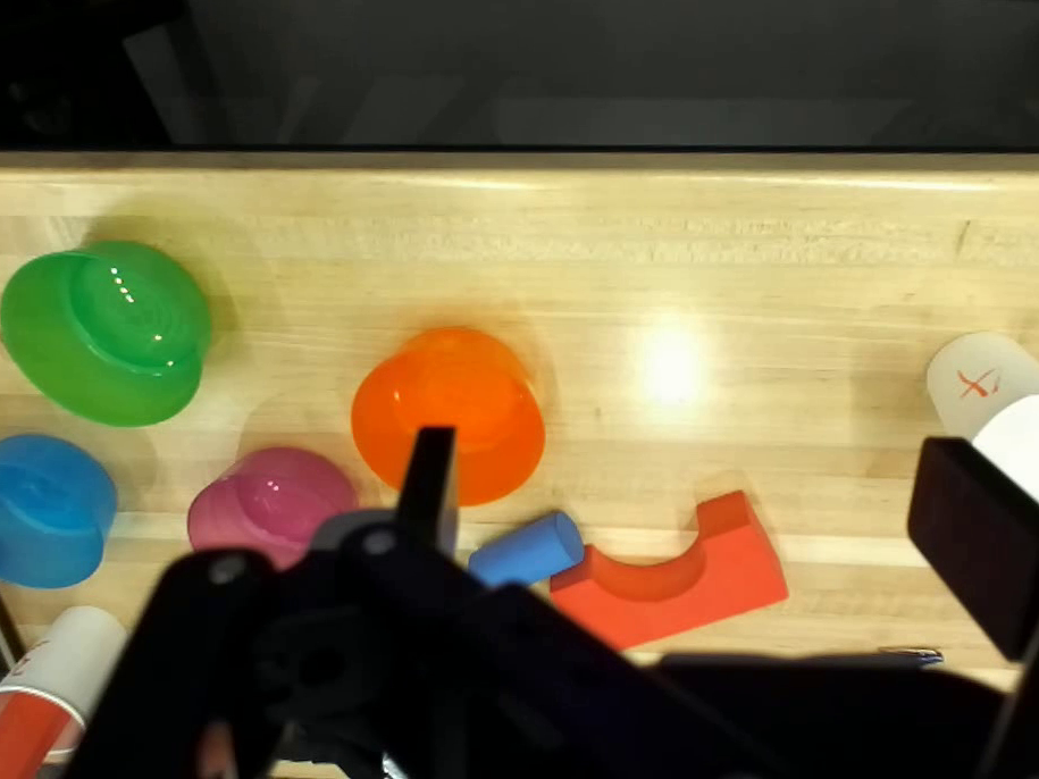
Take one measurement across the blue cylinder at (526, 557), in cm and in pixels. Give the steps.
Physical span ≈ 3.8 cm
Endpoints: (514, 530), (537, 581)
Span in the image = √((537 - 514)² + (581 - 530)²) = 56 px
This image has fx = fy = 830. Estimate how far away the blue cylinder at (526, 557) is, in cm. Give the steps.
Depth = focal length · physical span / span in the image = 830 · 3.8 / 56 = 56.3 cm
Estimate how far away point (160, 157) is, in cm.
49.1
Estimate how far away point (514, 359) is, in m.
0.525
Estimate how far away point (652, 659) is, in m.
0.649
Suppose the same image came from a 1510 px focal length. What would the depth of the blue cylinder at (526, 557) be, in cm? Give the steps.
Depth = focal length · physical span / span in the image = 1510 · 3.8 / 56 = 102.5 cm
